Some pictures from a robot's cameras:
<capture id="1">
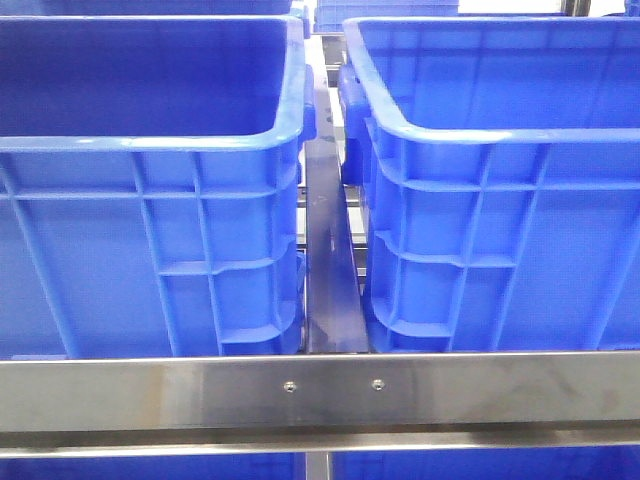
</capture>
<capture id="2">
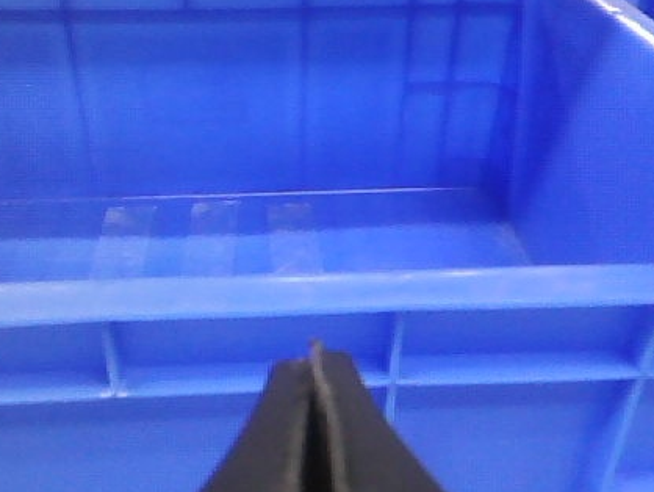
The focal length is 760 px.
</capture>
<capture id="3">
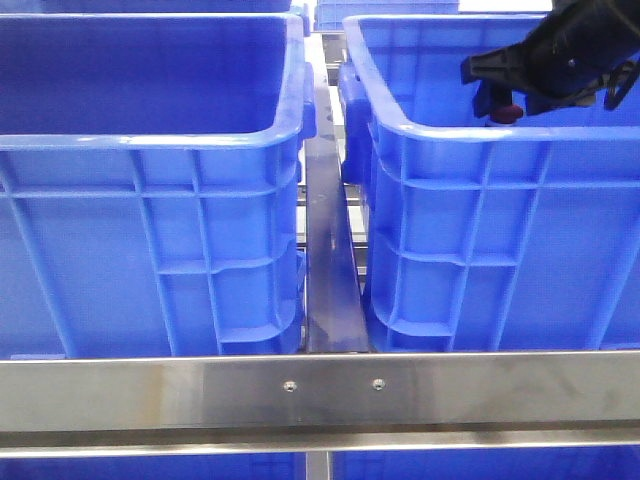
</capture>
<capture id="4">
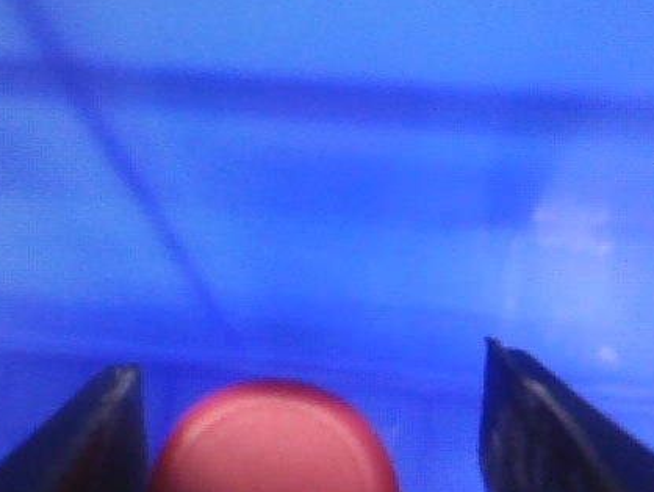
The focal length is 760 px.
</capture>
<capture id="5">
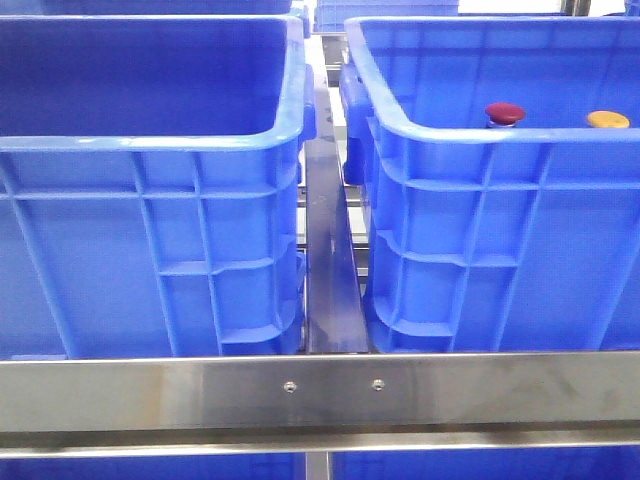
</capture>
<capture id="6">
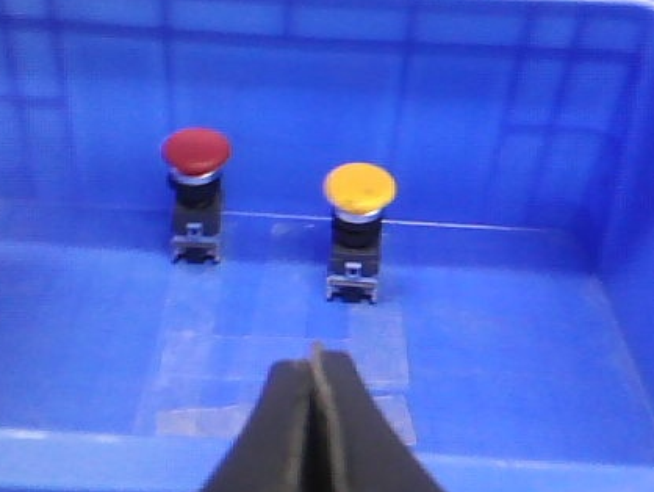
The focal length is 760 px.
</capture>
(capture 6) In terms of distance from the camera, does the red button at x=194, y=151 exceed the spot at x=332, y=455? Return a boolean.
True
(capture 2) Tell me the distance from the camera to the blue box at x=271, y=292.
7 in.
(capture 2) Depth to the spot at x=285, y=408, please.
I'd estimate 4 in.
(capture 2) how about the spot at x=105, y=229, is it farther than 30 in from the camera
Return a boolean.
False
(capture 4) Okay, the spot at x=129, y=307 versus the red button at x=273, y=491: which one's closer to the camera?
The red button at x=273, y=491, I think.
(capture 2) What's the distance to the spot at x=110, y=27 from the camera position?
16 in.
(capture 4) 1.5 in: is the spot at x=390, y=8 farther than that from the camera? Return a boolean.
True
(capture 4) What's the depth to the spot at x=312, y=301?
I'd say 6 in.
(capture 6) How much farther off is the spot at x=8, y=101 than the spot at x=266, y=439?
Just about 13 in.
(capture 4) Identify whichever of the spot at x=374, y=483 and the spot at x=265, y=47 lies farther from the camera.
The spot at x=374, y=483 is deeper.
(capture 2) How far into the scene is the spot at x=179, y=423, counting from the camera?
Looks like 8 in.
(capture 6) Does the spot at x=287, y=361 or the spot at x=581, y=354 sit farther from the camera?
It's the spot at x=581, y=354.
